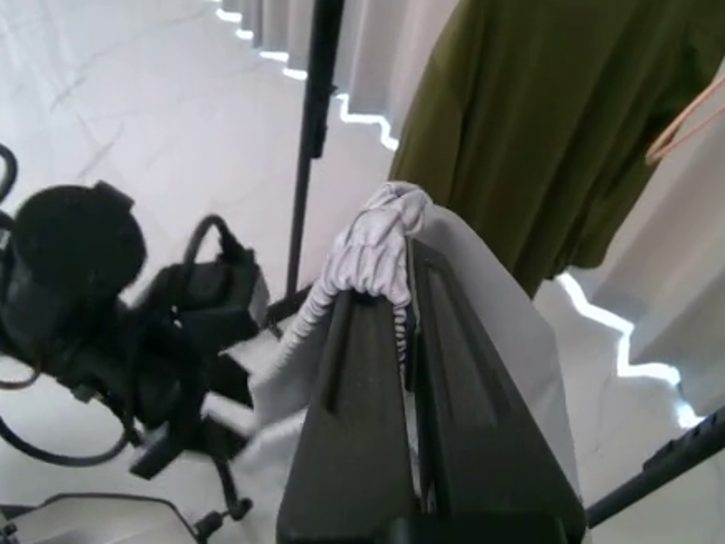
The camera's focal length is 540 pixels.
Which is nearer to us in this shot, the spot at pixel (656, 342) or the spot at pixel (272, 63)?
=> spot at pixel (656, 342)
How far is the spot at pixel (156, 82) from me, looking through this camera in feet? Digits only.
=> 6.0
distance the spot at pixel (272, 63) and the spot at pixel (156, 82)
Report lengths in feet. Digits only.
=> 1.4
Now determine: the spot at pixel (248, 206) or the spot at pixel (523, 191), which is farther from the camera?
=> spot at pixel (248, 206)
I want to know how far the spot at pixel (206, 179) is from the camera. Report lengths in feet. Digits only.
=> 5.1
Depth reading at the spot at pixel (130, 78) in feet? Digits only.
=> 5.9
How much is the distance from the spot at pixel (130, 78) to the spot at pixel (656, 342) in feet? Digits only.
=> 5.8
